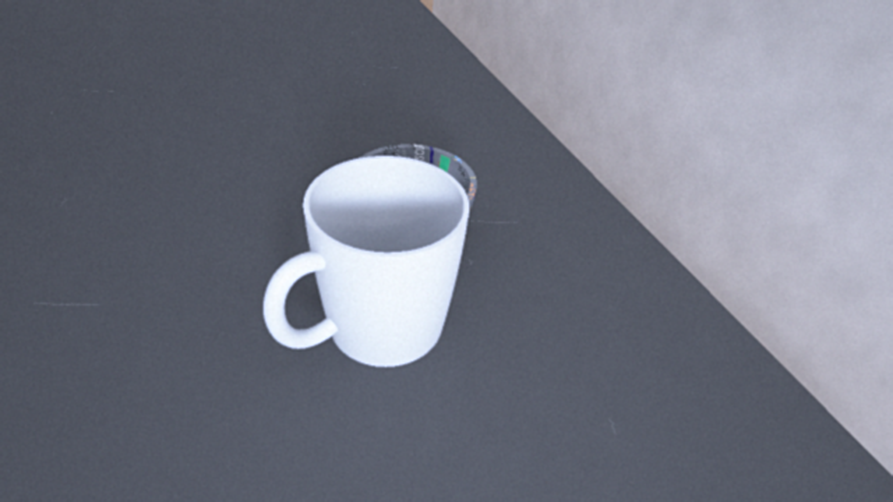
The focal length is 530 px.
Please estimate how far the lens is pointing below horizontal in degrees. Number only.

42

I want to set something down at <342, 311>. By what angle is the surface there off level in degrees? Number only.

85

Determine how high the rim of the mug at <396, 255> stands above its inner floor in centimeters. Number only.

9.1

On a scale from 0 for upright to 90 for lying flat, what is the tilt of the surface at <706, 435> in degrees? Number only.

90

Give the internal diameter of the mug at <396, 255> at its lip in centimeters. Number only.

8.1

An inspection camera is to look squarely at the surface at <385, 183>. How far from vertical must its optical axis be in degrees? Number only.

88

